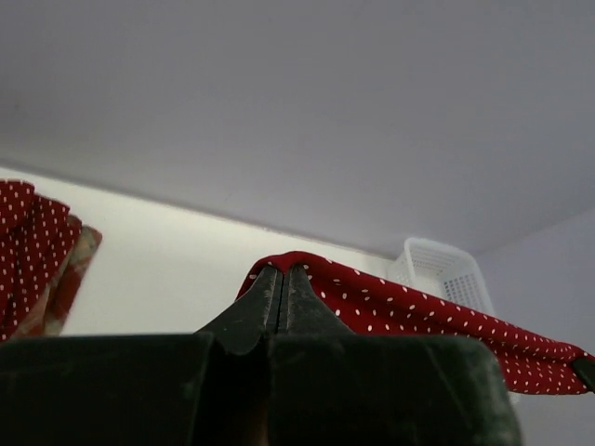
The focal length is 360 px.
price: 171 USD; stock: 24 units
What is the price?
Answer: The price is 171 USD.
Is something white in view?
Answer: Yes, there is.
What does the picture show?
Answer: A dark gripper is near a red cloth with white dots, with more folded fabric on the left and a white basket on the right, on a white surface by a grey wall.
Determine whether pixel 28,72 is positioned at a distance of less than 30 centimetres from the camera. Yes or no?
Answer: no
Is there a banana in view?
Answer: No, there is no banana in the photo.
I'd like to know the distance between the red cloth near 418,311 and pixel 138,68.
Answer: Close to 38.0 centimetres.
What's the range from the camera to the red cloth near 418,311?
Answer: It's 20.9 centimetres away.
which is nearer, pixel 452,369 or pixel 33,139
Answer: Pixel 452,369 is the nearer one.
